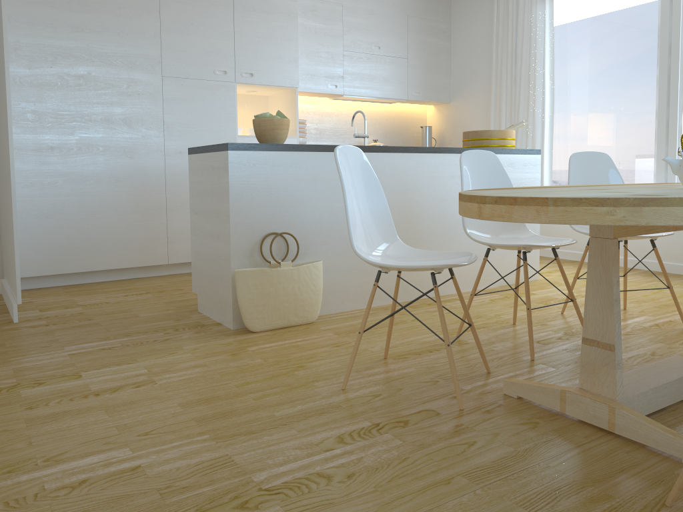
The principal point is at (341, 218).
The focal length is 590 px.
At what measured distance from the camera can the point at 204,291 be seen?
3.33 m

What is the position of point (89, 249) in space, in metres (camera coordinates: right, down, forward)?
(-1.84, 0.22, 4.30)

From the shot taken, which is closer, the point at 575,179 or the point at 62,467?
the point at 62,467

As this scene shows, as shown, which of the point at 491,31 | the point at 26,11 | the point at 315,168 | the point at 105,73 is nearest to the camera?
the point at 315,168

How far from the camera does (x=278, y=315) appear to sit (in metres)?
2.99

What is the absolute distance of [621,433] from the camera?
68.0 inches

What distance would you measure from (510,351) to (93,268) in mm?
3097

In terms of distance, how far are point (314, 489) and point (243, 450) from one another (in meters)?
0.30

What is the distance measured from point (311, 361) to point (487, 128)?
13.7 feet

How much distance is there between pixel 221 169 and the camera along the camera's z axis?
9.96ft

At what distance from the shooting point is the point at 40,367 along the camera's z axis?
8.04 ft

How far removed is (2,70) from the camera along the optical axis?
3.28 metres

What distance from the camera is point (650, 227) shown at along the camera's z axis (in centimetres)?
188

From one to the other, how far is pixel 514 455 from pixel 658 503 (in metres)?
0.37

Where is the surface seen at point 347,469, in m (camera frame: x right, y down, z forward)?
(0.02, 0.67, 1.58)

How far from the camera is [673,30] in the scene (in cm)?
449

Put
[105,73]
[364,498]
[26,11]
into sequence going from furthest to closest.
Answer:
1. [105,73]
2. [26,11]
3. [364,498]

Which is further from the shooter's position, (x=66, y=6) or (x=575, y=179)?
(x=66, y=6)

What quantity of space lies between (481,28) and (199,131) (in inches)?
123

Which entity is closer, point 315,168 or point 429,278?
point 315,168

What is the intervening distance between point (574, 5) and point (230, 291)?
4.11 m

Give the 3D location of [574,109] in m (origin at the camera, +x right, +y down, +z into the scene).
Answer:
(2.08, -0.98, 5.28)

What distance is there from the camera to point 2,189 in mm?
3756
